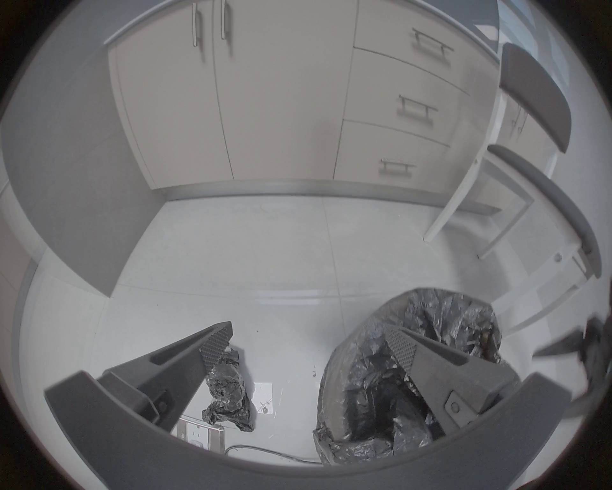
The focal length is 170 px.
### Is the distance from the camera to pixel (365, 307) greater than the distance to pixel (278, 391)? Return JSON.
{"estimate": true}

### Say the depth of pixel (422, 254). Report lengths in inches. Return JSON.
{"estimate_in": 21.2}

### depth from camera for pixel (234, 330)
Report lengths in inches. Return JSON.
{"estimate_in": 14.0}

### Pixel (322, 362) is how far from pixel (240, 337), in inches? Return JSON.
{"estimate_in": 7.8}

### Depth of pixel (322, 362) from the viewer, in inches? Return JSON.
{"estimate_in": 12.7}

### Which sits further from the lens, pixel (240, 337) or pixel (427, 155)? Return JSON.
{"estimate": "pixel (427, 155)"}

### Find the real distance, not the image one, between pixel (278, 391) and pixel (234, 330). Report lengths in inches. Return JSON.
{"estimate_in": 6.9}

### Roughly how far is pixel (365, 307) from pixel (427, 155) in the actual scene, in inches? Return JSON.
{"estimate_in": 23.8}

